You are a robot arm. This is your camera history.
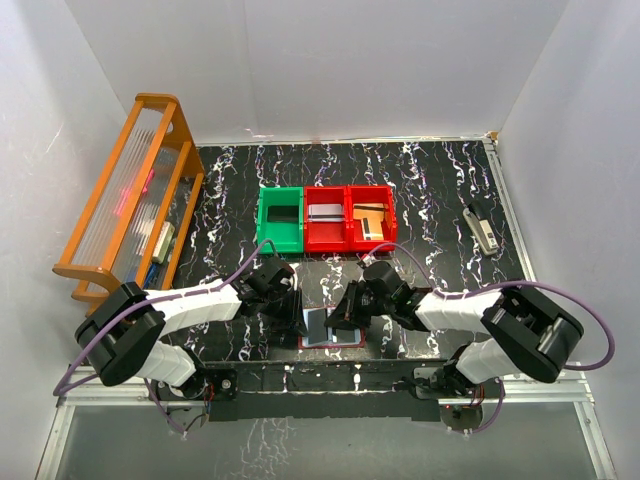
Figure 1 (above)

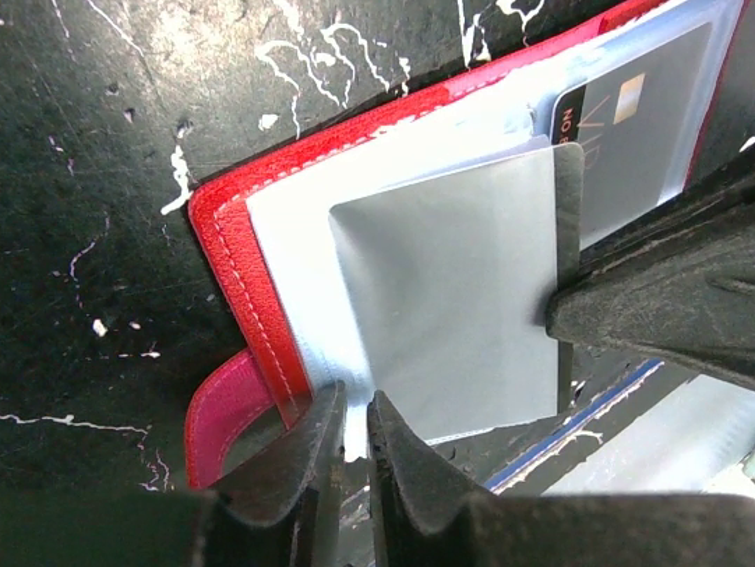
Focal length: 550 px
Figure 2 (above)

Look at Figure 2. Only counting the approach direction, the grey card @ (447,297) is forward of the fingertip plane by 10 millimetres.
